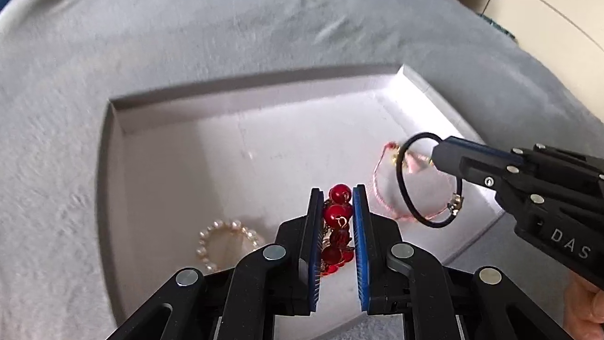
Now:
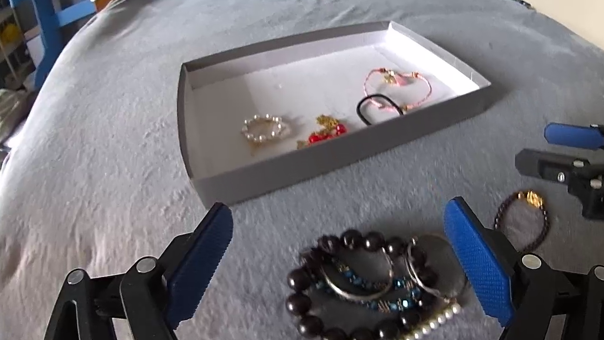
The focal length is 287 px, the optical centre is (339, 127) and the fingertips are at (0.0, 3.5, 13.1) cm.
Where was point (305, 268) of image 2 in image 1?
out of view
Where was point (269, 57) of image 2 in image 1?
[236, 99]
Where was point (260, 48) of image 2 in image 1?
[223, 86]
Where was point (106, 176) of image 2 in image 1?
[19, 276]
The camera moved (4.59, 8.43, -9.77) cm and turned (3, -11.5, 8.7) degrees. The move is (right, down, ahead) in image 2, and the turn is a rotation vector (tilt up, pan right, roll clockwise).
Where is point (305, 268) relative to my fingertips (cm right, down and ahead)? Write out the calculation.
Same point in image 1: out of view, so can't triangulate
Depth ≈ 15.0 cm
Right of the camera ≈ -2.0 cm
Down from the camera ≈ 8.1 cm
Offset = (right, down, depth) - fingertips = (-2.0, 8.1, 15.0) - (0.0, 3.5, 13.1) = (-2.0, 4.6, 1.9) cm
Between the fingers? no
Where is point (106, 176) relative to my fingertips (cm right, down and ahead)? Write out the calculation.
Same point in image 1: (19, 276)
Lens distortion: too large to triangulate
Depth ≈ 19.9 cm
Right of the camera ≈ -21.9 cm
Down from the camera ≈ 4.6 cm
Offset = (right, down, depth) - fingertips = (-21.9, 4.6, 19.9) - (0.0, 3.5, 13.1) = (-21.9, 1.1, 6.8) cm
Between the fingers? no
